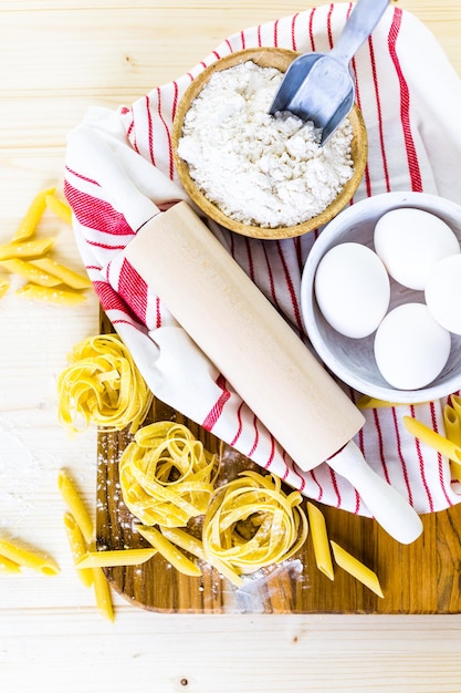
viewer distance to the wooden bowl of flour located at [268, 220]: 27.8 inches.
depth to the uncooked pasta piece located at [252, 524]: 29.8 inches.
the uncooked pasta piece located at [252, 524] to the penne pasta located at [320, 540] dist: 1.8 inches.
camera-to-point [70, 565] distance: 31.7 inches.
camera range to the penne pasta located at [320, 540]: 29.4 inches.
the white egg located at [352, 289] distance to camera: 27.2 inches.
